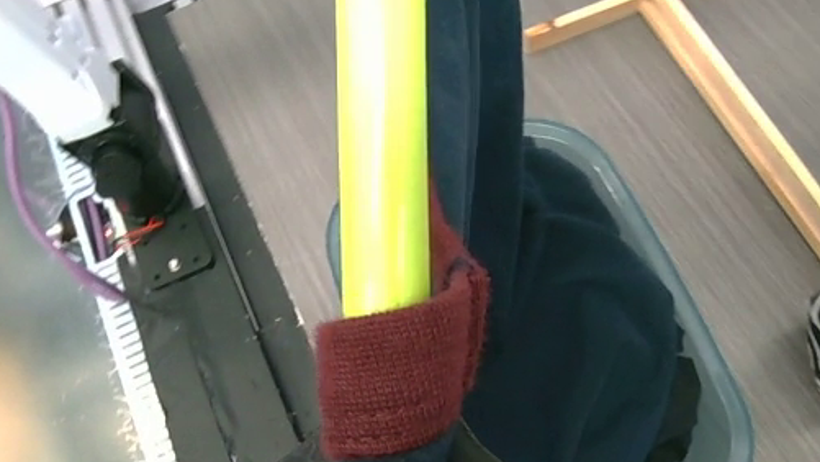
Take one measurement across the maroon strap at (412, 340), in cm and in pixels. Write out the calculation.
Physical size ≈ 3.4 cm
Opposite edges: (324, 451), (476, 262)
Apparent size = √((476 − 324)² + (451 − 262)²) = 243 px
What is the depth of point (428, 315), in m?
0.08
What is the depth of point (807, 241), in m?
0.58
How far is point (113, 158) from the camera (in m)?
0.53
